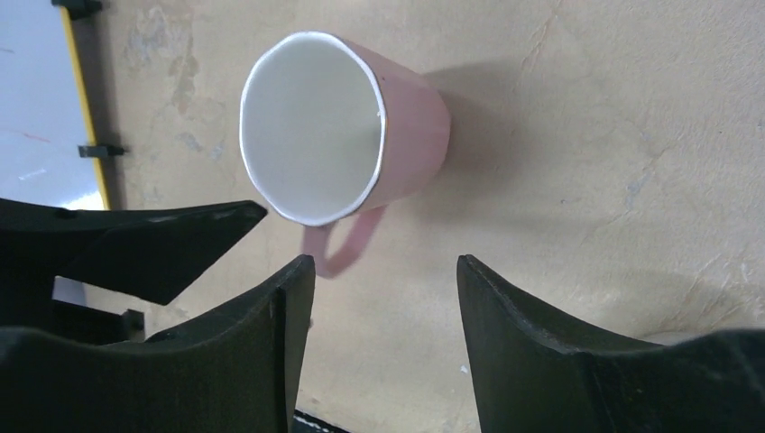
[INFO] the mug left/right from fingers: 2.3 cm left.
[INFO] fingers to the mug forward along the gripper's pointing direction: 10.8 cm.
